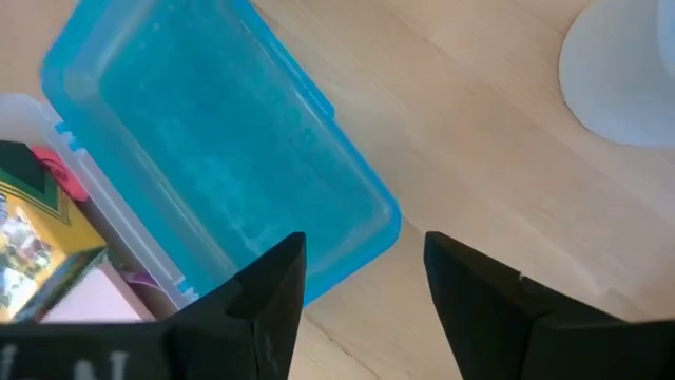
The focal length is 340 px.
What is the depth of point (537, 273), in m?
0.21
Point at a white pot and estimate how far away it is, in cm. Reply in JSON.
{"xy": [617, 54], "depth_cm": 14.5}
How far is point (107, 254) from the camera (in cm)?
22.0
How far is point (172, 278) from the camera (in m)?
0.20
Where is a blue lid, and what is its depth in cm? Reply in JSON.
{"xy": [193, 109], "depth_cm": 22.1}
